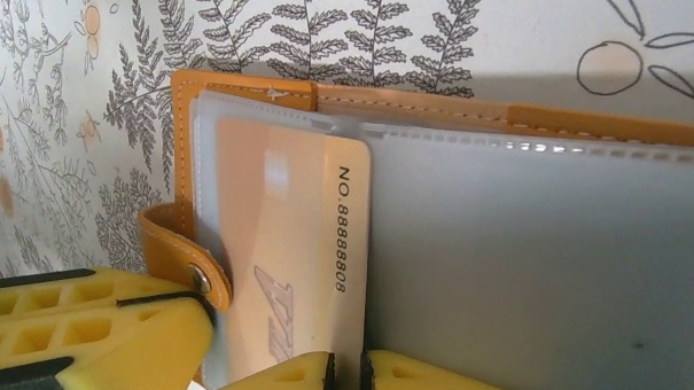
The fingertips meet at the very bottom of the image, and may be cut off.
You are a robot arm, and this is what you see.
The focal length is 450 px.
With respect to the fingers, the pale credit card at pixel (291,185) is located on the left.
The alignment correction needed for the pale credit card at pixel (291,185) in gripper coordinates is 1.2 cm to the left and 3.5 cm up.
